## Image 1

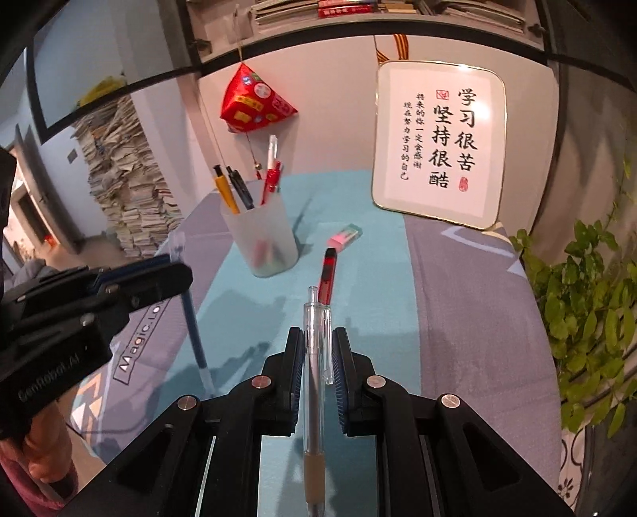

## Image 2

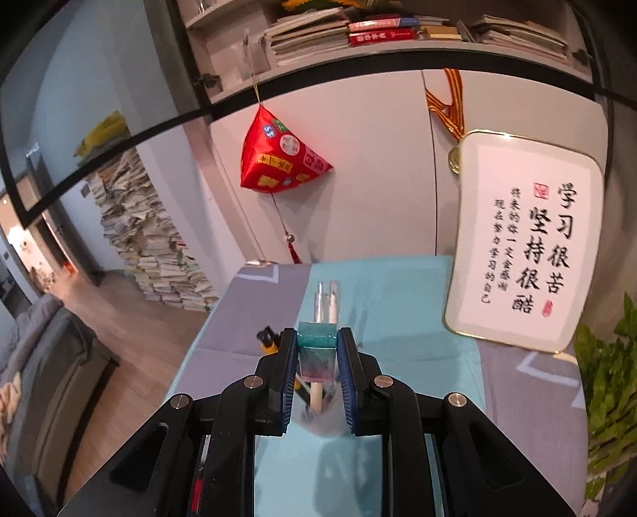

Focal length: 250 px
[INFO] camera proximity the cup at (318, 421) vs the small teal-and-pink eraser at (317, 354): the small teal-and-pink eraser
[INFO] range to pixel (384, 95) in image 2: 0.374 metres
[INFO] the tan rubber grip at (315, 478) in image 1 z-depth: 0.088 metres
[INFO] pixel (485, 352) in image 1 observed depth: 0.177 metres
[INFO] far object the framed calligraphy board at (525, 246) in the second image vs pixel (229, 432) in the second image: the framed calligraphy board at (525, 246) in the second image
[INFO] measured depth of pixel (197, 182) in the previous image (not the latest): 0.726 metres
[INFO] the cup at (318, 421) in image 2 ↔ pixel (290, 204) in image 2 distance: 0.514 metres
